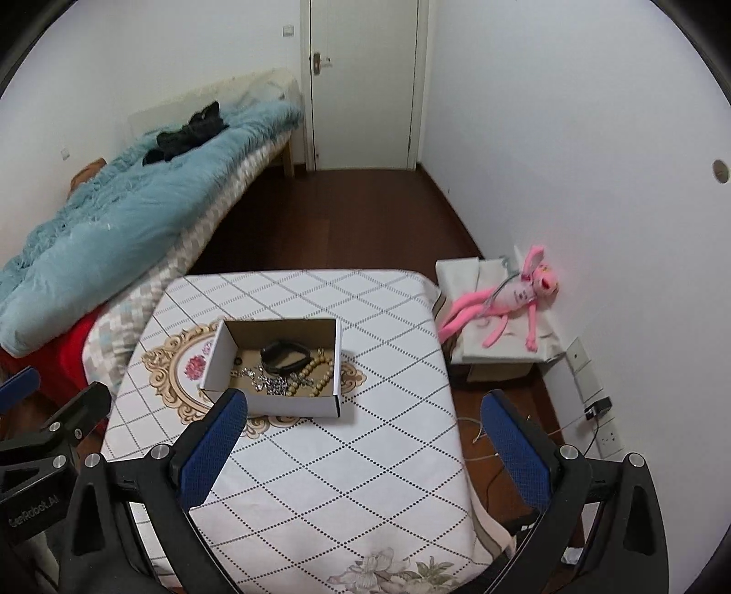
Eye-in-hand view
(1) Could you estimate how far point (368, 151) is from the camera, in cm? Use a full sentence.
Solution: Point (368, 151) sits 204.4 centimeters from the camera.
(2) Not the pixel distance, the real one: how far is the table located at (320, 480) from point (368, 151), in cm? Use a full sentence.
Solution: The segment joining the table located at (320, 480) and point (368, 151) has a length of 230.9 centimeters.
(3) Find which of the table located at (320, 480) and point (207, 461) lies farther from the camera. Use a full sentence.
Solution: As for the table located at (320, 480) and point (207, 461), the farther away is the table located at (320, 480).
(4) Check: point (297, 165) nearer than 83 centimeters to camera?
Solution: nope
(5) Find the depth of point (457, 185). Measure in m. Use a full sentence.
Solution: Measured from the camera, point (457, 185) is 1.433 meters away.
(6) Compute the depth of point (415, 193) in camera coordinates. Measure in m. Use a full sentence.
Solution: Point (415, 193) has a depth from the camera of 1.840 meters.
